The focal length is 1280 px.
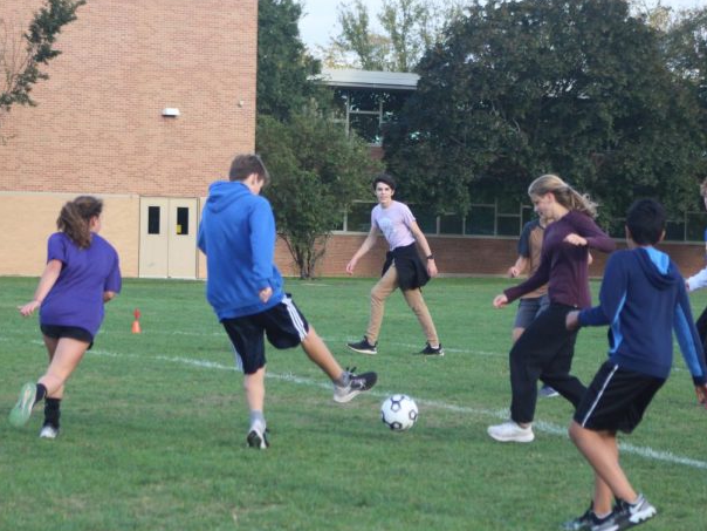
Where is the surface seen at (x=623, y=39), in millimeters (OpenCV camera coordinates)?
(10222, -8565, 48830)

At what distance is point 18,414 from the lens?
25.1 ft

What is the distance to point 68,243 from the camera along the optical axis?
808cm

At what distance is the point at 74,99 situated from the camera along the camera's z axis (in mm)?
42488

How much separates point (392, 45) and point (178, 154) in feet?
102

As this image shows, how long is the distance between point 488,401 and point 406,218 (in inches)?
170

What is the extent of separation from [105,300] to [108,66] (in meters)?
35.6

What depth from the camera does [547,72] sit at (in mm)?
47443

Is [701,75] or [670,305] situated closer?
[670,305]

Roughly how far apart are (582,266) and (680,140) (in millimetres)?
42153

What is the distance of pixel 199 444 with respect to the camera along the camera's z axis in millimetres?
7924

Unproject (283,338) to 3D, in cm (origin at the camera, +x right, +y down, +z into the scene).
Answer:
(-44, 46, 805)

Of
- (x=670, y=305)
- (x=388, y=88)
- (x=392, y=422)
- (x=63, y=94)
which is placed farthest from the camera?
(x=388, y=88)

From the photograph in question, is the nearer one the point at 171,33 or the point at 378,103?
the point at 171,33

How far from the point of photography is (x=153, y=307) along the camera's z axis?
931 inches

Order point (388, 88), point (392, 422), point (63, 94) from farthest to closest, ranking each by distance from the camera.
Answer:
point (388, 88), point (63, 94), point (392, 422)

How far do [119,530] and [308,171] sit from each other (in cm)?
3785

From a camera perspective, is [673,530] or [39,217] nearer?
[673,530]

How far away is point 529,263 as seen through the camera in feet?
37.5

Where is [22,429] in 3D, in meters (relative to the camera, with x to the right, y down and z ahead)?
(-2.18, 1.08, 8.40)

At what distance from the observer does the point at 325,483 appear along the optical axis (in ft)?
22.1

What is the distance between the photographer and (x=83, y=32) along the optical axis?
4260cm

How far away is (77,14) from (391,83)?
47.9 feet
